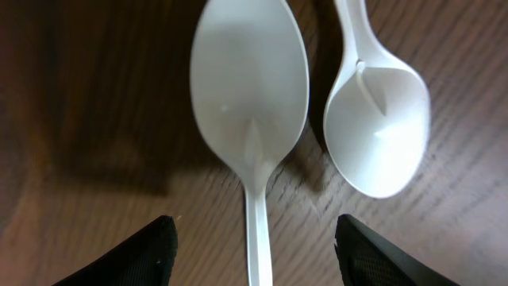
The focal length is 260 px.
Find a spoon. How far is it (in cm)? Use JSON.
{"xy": [376, 122], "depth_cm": 9.6}
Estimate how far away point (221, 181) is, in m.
0.109
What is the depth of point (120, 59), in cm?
9.0
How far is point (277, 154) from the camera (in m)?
0.100
